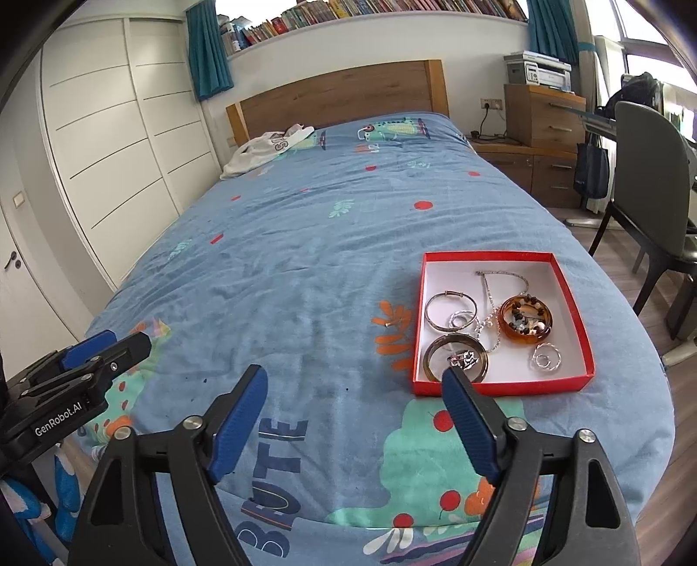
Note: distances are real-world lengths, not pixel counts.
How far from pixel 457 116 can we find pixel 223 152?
1.83 meters

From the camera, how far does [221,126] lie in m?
1.63

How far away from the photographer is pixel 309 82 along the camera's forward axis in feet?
4.52

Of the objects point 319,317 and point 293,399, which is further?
point 319,317

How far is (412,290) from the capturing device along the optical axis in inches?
14.85

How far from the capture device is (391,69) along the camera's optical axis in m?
1.27

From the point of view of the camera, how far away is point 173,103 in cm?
118.9

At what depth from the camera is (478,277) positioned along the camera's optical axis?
36.7 centimetres

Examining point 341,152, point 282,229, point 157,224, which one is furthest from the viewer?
point 157,224

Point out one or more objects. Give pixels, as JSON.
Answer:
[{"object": "amber bangle", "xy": [526, 320]}, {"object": "plain silver bangle", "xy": [445, 307]}, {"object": "silver chain", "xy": [501, 273]}, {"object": "dark brown bangle", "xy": [456, 358]}]

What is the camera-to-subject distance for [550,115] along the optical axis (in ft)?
3.33

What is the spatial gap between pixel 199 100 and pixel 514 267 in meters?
2.38

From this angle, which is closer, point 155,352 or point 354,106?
point 155,352

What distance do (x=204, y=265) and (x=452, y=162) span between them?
857 mm

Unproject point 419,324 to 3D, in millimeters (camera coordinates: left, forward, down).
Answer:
(-73, 296, 31)

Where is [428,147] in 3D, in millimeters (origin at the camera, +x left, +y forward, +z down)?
(-324, 1016, -653)

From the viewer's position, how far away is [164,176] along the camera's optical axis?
4.112 ft

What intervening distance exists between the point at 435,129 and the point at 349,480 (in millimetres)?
1489
